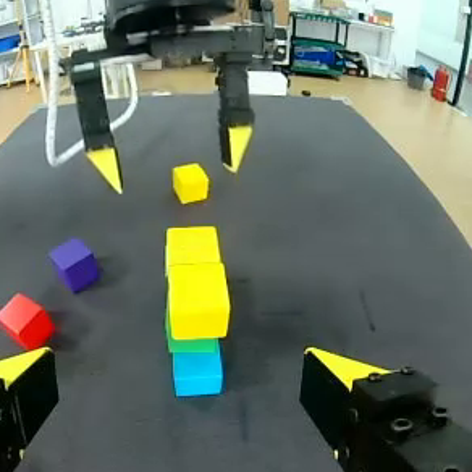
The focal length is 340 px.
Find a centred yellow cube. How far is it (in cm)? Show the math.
Position in the image: (198, 298)
Opposite edges: (198, 265), (198, 338)
Apparent size = 338 - 265 = 73 px
Physical size ≈ 3.9 cm
Distance = focal length × physical size / apparent size = 340 × 3.9 / 73 = 18.2 cm
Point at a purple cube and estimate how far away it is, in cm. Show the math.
Position in the image: (71, 257)
Opposite edges: (64, 244), (88, 284)
Apparent size = √((88 - 64)² + (284 - 244)²) = 47 px
Physical size ≈ 4.1 cm
Distance = focal length × physical size / apparent size = 340 × 4.1 / 47 = 29.7 cm
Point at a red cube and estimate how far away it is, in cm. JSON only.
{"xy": [25, 319], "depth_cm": 22.9}
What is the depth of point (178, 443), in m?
0.19
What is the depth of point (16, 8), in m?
2.99
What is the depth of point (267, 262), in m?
0.31
